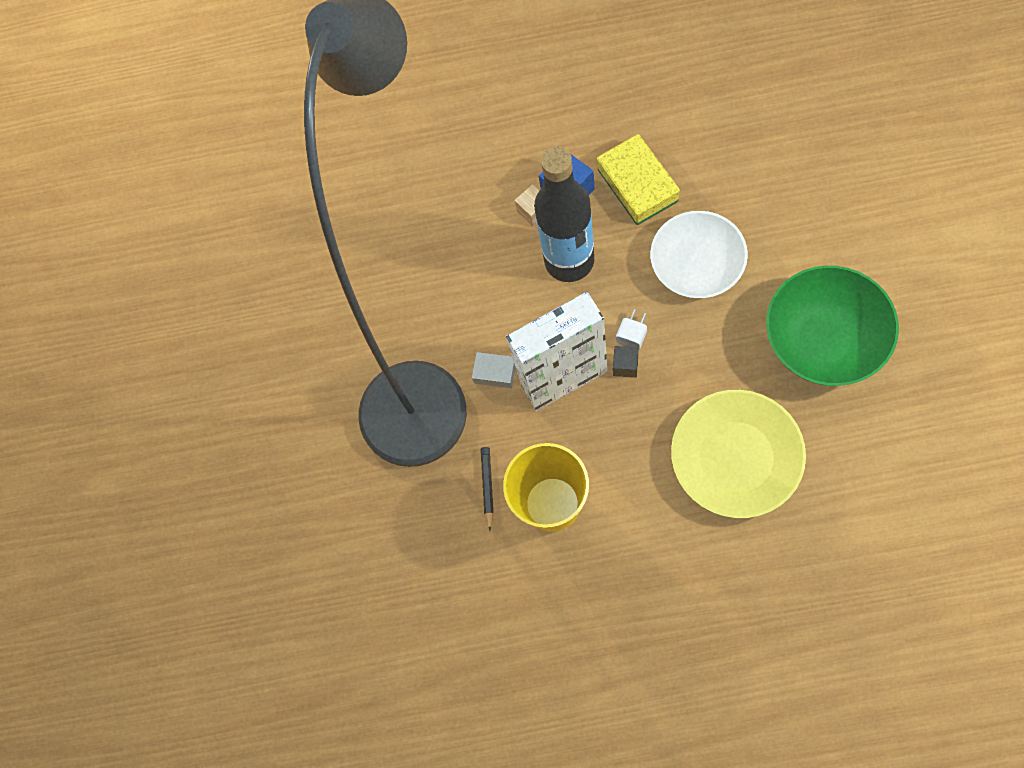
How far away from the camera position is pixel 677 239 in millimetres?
1243

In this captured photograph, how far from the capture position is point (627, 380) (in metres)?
1.20

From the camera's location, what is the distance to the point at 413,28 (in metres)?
1.39

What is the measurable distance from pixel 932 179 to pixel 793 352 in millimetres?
277

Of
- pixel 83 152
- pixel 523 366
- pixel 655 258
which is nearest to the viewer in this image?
pixel 523 366

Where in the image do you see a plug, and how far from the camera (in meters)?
[631,332], 1.195 meters

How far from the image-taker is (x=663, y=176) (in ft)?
4.09

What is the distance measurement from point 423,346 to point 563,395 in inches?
6.98

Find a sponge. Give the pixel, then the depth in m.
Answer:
(638, 179), 1.248 m

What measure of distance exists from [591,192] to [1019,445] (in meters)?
0.56

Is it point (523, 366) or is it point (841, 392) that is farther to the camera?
point (841, 392)

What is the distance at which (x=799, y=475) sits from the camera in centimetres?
112.6

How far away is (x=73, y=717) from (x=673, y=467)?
27.83 inches

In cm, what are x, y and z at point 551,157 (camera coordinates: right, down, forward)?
(3.9, -22.3, 104.2)

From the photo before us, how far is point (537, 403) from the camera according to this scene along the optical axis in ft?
3.87

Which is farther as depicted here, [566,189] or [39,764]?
[39,764]

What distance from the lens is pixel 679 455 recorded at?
115.1 cm

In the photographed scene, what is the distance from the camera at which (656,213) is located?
4.135 ft

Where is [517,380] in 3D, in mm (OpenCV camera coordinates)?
(6, -4, 1218)
